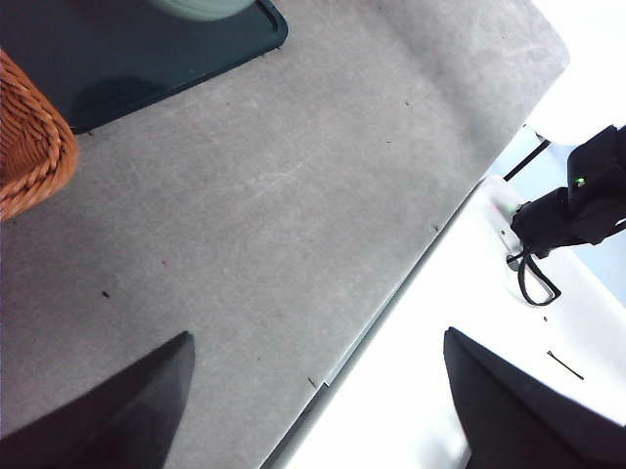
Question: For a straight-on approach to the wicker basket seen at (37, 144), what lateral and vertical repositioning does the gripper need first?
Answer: 165 mm left; 30 mm up

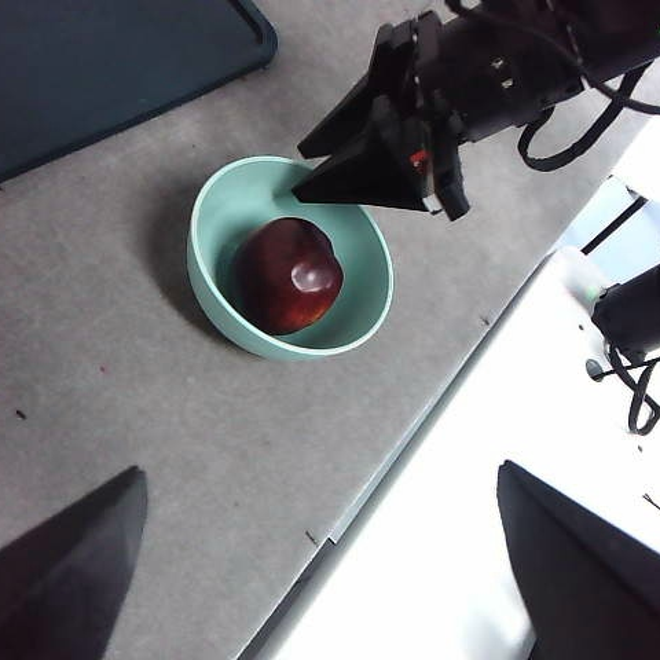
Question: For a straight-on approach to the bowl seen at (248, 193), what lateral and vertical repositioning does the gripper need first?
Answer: 46 mm left; 18 mm up

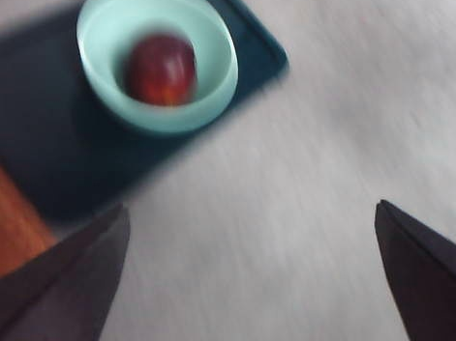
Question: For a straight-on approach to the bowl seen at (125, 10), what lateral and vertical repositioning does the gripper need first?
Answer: 110 mm left; 20 mm up

